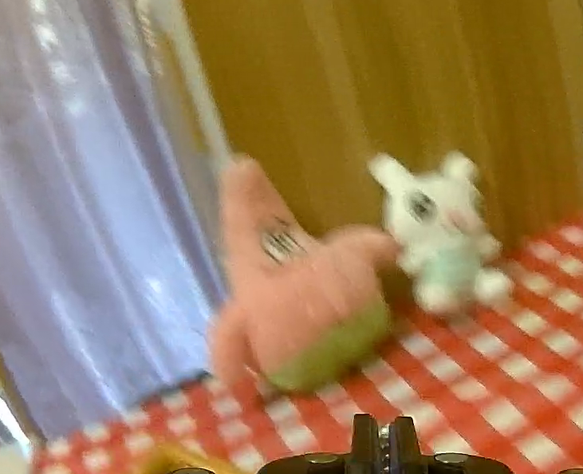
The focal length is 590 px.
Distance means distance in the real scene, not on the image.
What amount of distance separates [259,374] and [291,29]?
0.370 metres

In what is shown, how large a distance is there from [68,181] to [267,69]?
0.982m

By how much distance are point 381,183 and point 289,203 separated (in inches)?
4.23

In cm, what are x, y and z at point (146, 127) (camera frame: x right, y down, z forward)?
(-36.5, -27.4, 144.5)

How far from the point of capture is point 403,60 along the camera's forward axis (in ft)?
2.178

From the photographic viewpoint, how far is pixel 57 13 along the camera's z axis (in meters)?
1.297

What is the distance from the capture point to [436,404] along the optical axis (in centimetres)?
53.3

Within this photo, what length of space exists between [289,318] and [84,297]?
3.560 feet

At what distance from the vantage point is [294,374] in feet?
1.961

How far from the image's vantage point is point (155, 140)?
1.462 meters

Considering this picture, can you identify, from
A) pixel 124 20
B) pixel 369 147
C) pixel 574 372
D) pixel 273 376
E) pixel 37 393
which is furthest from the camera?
pixel 37 393

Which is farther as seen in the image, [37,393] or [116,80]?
[37,393]

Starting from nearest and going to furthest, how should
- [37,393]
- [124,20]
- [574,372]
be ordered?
[574,372] < [124,20] < [37,393]

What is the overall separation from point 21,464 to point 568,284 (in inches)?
51.44

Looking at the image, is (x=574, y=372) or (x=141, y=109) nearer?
(x=574, y=372)

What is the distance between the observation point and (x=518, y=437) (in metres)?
0.453

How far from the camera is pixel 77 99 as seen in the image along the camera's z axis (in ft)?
4.519

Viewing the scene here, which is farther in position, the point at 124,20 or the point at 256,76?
the point at 124,20

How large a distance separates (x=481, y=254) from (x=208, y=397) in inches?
14.02

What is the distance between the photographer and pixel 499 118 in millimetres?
711

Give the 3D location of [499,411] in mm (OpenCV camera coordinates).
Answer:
(183, 155, 492)

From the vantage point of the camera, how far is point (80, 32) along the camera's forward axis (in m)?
1.306

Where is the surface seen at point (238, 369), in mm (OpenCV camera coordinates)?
(-55, 132, 594)
